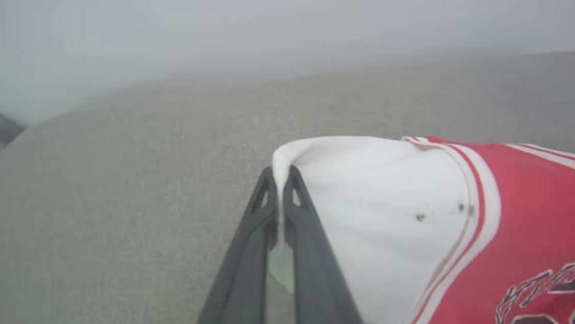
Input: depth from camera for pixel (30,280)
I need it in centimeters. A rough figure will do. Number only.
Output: 23
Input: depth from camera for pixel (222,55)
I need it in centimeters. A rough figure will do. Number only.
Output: 46
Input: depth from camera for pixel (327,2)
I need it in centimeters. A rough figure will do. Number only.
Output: 40
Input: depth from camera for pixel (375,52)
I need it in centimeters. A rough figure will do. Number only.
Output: 50
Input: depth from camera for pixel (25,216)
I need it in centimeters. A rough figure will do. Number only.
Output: 27
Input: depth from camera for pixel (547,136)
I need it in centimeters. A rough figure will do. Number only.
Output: 32
